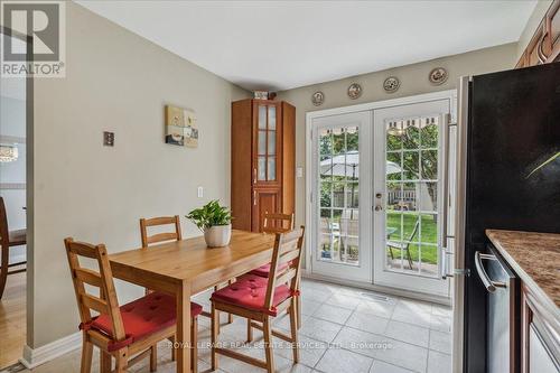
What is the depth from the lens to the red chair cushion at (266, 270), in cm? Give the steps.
Opposite edges: (248, 273), (288, 264)
Physical span parallel to the image plane: about 33.7 cm
Apparent span = sqrt((288 - 248)^2 + (273 - 264)^2) = 41 px
Focal length: about 280 px
Depth = focal length * physical span / apparent span = 280 * 33.7 / 41 = 230.1 cm
